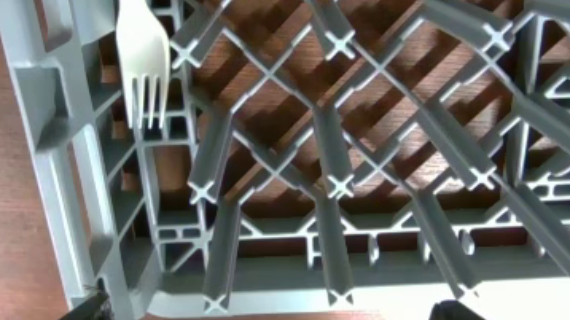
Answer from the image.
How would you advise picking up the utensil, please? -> Grip it gently by the handle and lift it straight up so that it does not catch on the plastic bars.
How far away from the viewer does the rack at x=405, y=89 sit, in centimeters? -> 25.9 cm.
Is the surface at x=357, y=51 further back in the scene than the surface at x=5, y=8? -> Yes.
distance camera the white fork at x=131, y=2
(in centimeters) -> 22.7 cm.
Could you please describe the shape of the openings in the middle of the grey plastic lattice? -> The openings are roughly diamond-shaped, formed by crossing diagonal bars.
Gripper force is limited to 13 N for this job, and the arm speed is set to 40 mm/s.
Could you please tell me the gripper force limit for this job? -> It is 13 N.
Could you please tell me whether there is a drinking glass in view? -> No, there isn't.
